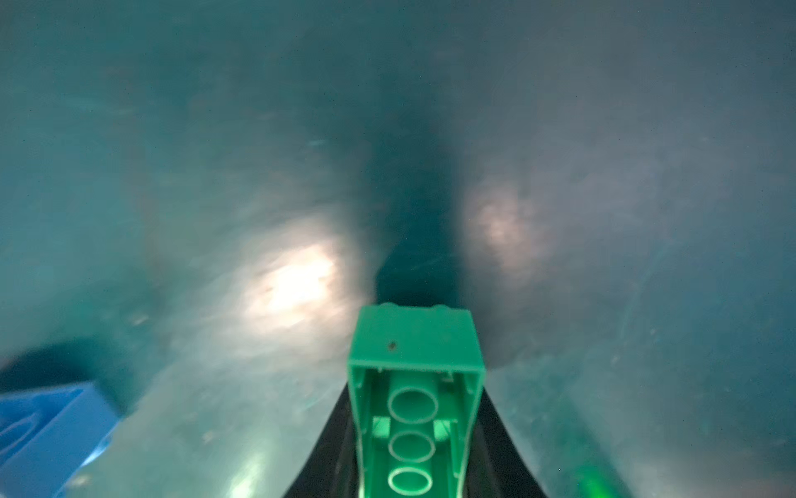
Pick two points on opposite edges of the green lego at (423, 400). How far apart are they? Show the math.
Actual span: about 2.9 cm
Edges: (350, 400), (479, 400)
Span in pixels = 479 - 350 = 129 px
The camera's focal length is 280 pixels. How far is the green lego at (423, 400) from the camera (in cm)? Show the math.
Depth = focal length * actual span / span in pixels = 280 * 2.9 / 129 = 6.3 cm
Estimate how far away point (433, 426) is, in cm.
7.3
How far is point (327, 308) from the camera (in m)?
0.09
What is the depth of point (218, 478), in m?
0.13
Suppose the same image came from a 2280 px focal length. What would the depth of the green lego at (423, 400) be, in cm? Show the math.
Depth = focal length * actual span / span in pixels = 2280 * 2.9 / 129 = 51.3 cm
